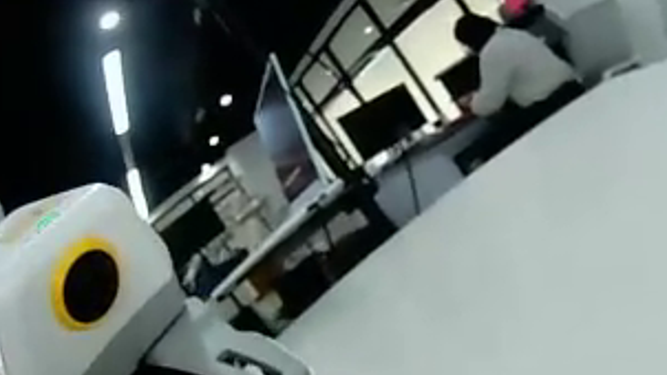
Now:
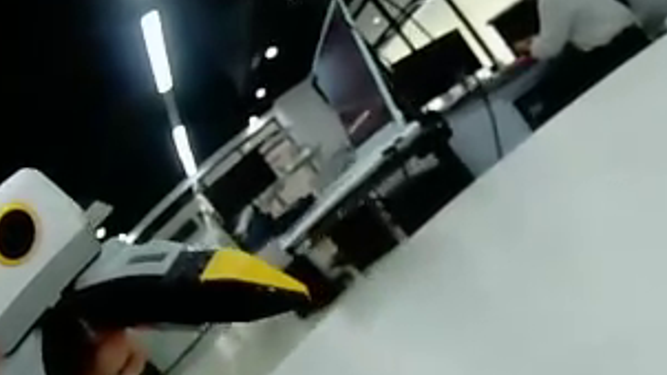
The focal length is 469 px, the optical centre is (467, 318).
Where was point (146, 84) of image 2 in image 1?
[105, 124]
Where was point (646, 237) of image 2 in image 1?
[513, 281]
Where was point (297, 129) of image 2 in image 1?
[246, 178]
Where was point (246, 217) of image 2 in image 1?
[194, 266]
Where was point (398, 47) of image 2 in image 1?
[347, 101]
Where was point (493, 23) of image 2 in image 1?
[440, 77]
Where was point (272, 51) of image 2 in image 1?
[227, 99]
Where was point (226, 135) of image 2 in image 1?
[178, 182]
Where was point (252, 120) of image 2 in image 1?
[205, 167]
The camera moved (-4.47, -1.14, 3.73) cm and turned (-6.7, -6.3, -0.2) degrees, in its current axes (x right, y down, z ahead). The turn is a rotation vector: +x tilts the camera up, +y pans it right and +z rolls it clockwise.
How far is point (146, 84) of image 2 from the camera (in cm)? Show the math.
In image 1: (105, 124)
Lens distortion: too large to triangulate
Estimated depth ≈ 257.9 cm
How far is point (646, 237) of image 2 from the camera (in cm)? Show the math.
In image 1: (513, 281)
Lens distortion: too large to triangulate
Estimated depth ≈ 27.6 cm
